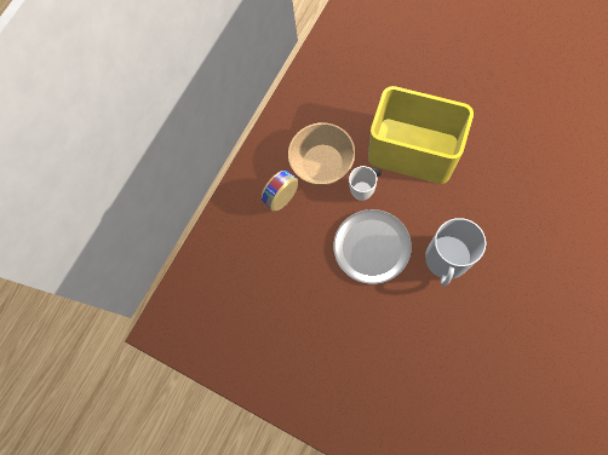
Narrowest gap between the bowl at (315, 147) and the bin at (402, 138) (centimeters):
3.0
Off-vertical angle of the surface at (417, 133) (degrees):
88
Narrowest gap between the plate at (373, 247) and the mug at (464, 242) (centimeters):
3.2
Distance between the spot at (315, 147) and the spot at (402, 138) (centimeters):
19.4
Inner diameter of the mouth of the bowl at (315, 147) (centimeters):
13.5
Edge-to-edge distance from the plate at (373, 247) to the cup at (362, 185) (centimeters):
2.3
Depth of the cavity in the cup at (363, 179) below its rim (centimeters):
6.1
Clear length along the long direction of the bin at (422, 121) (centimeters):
17.0
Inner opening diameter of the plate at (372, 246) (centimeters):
16.0
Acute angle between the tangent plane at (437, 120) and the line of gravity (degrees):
0
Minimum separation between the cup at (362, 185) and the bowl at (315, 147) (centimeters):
1.0
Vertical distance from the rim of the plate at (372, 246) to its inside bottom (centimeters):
1.1
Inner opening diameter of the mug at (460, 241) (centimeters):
8.9
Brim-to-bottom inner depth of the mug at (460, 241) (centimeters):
10.6
